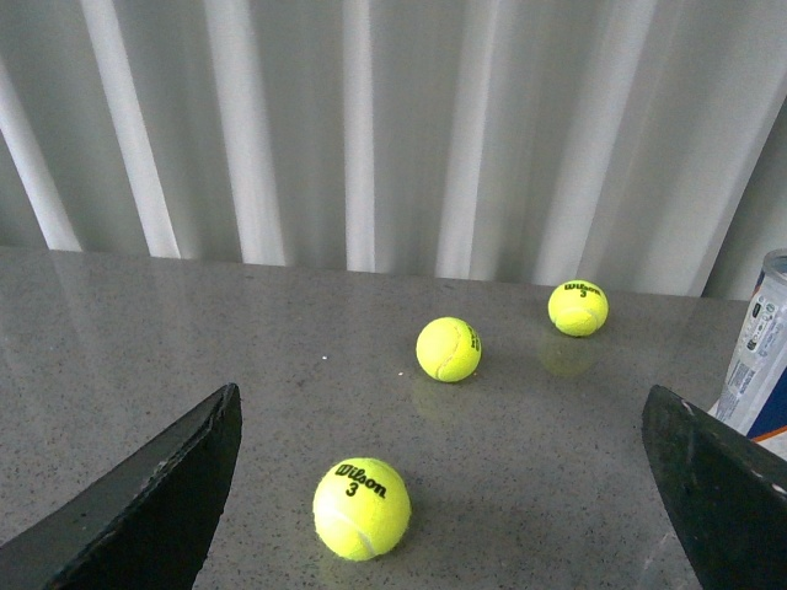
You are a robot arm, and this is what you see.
distance camera to the can:
0.331 m.
